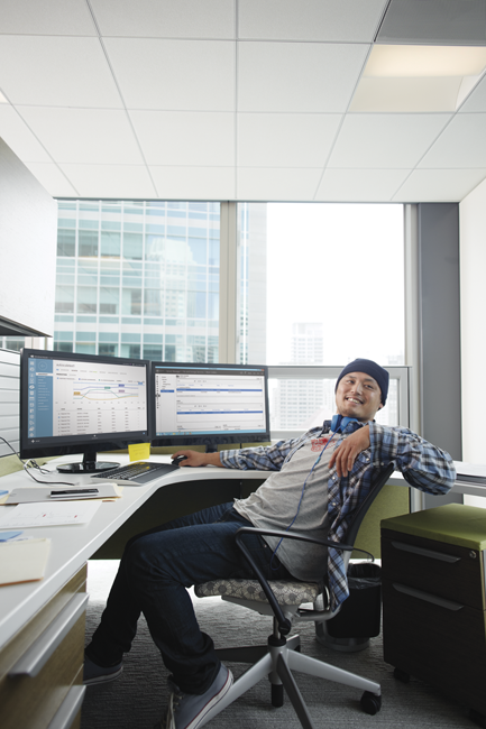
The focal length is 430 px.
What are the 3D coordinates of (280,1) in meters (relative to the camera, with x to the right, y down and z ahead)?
(0.14, -1.42, 1.69)

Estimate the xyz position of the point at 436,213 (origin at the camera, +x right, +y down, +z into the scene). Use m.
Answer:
(1.43, -1.12, 3.22)

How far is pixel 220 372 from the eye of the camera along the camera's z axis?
2.02 meters

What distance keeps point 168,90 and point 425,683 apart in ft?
8.83

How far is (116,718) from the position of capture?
1.26 meters

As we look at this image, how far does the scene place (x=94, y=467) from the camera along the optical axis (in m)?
1.56

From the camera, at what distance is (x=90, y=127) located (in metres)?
2.43

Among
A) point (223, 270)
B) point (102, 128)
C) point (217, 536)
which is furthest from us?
point (223, 270)

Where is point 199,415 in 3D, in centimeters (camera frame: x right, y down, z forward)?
(-20, 23, 197)

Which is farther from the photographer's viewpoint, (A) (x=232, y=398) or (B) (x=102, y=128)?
(B) (x=102, y=128)

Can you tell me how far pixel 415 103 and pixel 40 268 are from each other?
6.58 ft

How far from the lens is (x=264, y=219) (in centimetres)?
339

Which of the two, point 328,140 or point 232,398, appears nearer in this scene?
point 232,398

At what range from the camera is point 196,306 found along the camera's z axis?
3318 millimetres

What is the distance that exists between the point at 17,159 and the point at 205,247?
6.22ft

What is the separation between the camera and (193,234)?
3342 mm

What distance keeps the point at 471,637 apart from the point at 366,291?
8.35ft

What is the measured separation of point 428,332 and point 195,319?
1.72 meters

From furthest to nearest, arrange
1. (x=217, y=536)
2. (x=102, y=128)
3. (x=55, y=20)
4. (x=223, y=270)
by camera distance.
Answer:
(x=223, y=270) → (x=102, y=128) → (x=55, y=20) → (x=217, y=536)

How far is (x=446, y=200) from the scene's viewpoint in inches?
125

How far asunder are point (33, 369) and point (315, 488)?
3.27 feet

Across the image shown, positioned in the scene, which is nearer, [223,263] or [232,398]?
[232,398]

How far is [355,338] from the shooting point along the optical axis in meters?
3.32
